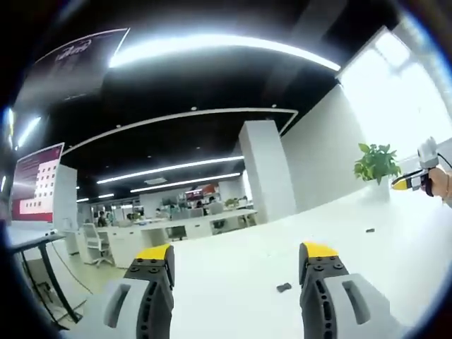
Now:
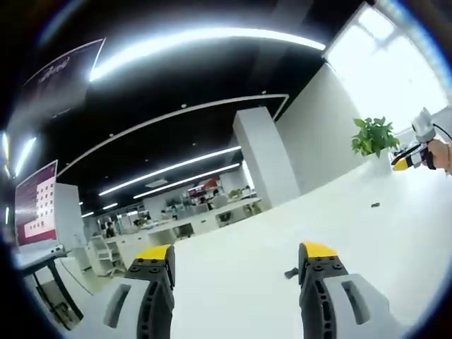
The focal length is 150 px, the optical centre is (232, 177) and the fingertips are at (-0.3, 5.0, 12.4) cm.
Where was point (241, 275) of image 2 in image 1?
[236, 283]
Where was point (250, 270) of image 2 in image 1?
[244, 279]
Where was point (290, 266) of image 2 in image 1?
[282, 281]
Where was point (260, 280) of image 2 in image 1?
[254, 290]
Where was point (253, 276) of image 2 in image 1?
[248, 286]
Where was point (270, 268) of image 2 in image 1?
[266, 280]
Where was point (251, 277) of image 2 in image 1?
[245, 286]
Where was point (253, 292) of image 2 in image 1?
[246, 300]
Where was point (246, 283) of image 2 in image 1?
[240, 291]
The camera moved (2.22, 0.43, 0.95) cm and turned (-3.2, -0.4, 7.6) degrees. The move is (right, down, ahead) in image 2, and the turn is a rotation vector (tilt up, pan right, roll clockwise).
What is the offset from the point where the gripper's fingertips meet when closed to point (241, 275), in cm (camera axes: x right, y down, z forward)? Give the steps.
Match in image 1: (236, 283)
Lens distortion: too large to triangulate
Estimated depth ≈ 30.3 cm
Right of the camera ≈ 2.3 cm
Down from the camera ≈ 23.4 cm
From the fingertips = (right, down, depth) - fingertips = (2.3, 23.4, 30.3) - (-0.3, 5.0, 12.4) = (2.6, 18.4, 17.9) cm
Would closing now pinch that exact spot? no
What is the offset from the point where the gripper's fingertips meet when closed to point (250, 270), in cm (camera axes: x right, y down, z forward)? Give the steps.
Match in image 1: (244, 279)
Lens distortion: too large to triangulate
Estimated depth ≈ 31.4 cm
Right of the camera ≈ 4.4 cm
Down from the camera ≈ 22.7 cm
From the fingertips = (right, down, depth) - fingertips = (4.4, 22.7, 31.4) - (-0.3, 5.0, 12.4) = (4.7, 17.7, 19.0) cm
Would closing now pinch that exact spot? no
